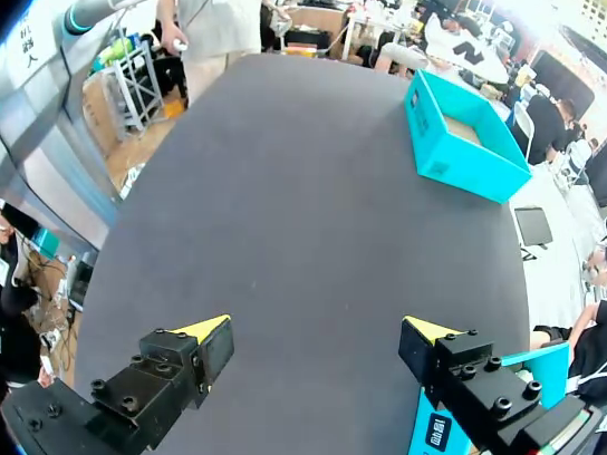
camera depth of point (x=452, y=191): 48.4 cm
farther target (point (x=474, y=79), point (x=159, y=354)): point (x=474, y=79)
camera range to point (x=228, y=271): 36.3 cm
